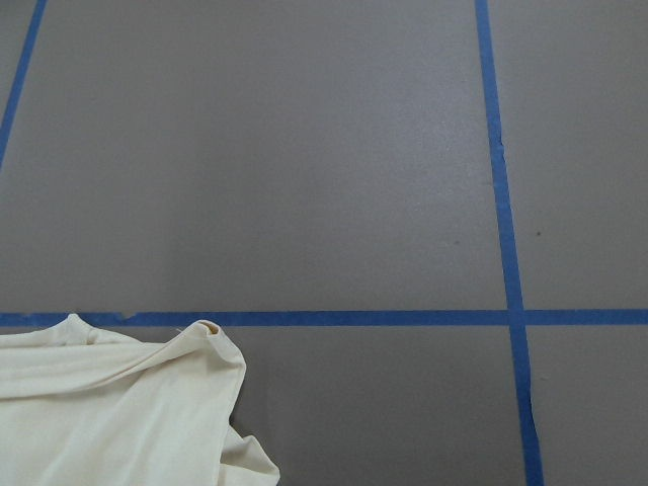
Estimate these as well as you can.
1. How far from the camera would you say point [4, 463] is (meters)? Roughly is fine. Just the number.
0.29
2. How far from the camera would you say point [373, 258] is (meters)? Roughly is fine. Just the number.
0.32
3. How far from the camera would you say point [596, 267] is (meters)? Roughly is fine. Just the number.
0.31
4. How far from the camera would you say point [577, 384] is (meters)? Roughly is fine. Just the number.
0.29
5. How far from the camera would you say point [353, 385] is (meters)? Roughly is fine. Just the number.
0.30
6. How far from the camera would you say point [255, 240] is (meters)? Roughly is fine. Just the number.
0.34
